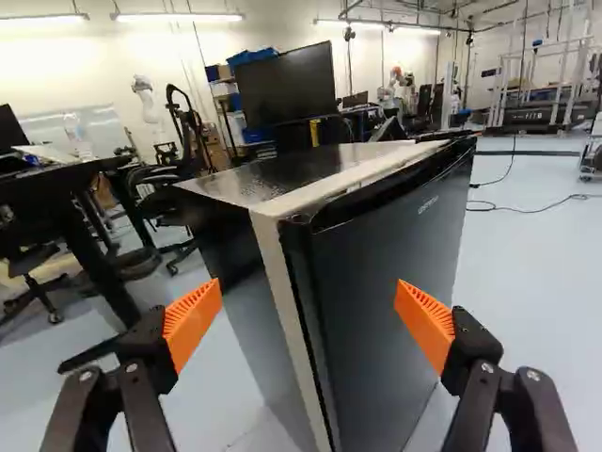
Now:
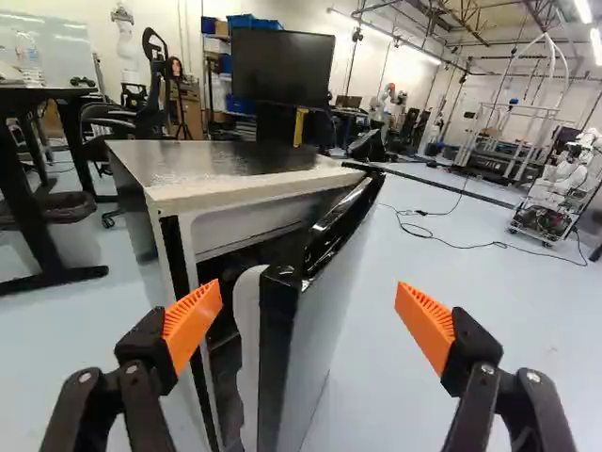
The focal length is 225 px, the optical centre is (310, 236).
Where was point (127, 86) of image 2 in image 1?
[159, 146]
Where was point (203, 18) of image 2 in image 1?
[206, 68]
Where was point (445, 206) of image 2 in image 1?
[497, 172]
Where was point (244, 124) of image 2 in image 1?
[264, 151]
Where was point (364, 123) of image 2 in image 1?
[376, 116]
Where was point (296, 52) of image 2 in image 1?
[297, 69]
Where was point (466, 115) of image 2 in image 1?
[483, 74]
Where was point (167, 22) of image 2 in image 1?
[178, 81]
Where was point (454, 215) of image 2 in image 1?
[511, 178]
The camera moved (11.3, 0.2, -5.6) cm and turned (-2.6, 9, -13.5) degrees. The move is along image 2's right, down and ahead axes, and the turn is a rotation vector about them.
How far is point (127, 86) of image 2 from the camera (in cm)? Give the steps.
Same point in image 1: (159, 146)
Lens distortion: too large to triangulate
Depth by eye ≈ 238.8 cm
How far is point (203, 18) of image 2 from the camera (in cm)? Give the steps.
Same point in image 1: (206, 68)
Lens distortion: too large to triangulate
Depth by eye ≈ 291.6 cm
